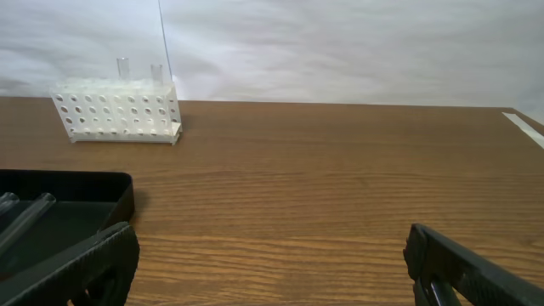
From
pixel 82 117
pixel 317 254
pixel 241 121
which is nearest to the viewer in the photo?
pixel 317 254

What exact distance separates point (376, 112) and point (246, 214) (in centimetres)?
39.5

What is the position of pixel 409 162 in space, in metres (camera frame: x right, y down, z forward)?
(0.217, 0.011, 0.437)

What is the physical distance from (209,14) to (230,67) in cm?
10.5

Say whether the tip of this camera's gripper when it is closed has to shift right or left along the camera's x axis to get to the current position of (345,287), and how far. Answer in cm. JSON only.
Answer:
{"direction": "right", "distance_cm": 6.9}

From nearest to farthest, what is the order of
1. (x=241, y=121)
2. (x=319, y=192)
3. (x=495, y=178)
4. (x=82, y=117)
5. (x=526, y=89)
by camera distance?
(x=319, y=192) → (x=495, y=178) → (x=82, y=117) → (x=241, y=121) → (x=526, y=89)

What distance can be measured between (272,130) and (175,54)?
0.261 m

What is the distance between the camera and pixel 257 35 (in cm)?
54.4

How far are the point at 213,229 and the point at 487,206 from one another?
1.150 feet

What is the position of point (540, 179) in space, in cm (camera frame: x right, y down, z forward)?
(39.8, 3.6, 40.9)

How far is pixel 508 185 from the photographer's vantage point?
0.396 meters

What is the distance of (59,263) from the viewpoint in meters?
0.066

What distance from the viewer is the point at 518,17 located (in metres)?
0.517

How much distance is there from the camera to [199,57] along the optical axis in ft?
1.869

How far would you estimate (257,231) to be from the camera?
0.316 meters

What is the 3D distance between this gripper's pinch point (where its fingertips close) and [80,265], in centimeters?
5.7

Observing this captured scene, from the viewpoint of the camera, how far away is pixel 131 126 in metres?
0.449

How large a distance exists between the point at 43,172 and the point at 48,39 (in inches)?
15.40

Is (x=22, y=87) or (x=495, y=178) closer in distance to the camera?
(x=495, y=178)

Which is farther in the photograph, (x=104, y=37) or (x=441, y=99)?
(x=441, y=99)

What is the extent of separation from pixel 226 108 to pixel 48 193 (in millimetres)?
343

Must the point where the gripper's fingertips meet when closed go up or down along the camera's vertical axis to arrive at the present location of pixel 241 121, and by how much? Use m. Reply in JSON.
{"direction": "up", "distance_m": 0.094}

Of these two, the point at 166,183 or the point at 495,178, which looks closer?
the point at 166,183

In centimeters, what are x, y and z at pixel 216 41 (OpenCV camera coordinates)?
(-11.1, -22.8, 55.1)

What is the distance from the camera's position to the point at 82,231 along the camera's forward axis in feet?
1.000

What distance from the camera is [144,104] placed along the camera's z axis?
427mm

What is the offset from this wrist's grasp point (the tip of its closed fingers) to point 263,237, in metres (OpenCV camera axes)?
(-0.010, 0.062, 0.212)
